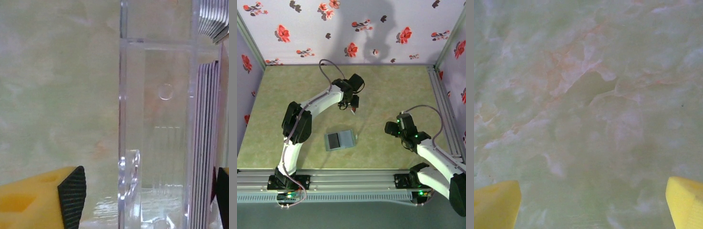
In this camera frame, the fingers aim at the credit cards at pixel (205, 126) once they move up.
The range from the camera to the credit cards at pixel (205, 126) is 0.07 m.
